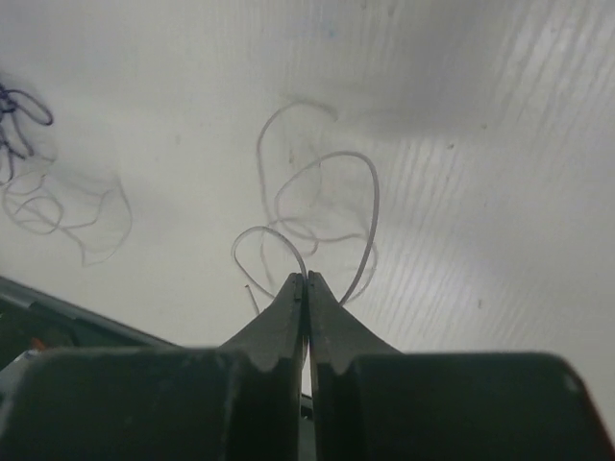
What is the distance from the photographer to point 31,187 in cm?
31.3

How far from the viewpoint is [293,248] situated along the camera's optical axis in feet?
0.82

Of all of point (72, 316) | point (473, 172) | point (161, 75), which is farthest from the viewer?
point (72, 316)

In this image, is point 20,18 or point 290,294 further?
point 20,18

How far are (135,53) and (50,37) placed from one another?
61 millimetres

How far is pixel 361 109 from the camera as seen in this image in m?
0.18

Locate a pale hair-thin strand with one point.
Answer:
(327,202)

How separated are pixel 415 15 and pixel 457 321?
0.17 m

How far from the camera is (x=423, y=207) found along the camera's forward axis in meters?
0.20

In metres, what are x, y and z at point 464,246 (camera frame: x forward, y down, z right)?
(0.205, 0.006, 0.085)

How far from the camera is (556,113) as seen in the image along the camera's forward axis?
156 mm

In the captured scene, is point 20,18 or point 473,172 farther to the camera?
point 20,18

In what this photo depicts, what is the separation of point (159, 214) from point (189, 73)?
112 millimetres

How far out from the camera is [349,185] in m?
0.21

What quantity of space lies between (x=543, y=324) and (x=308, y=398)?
0.17 meters

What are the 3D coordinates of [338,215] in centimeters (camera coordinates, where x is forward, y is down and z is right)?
(22.2, -1.2, 1.8)

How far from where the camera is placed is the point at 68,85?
239 millimetres

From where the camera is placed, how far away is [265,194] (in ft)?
0.76
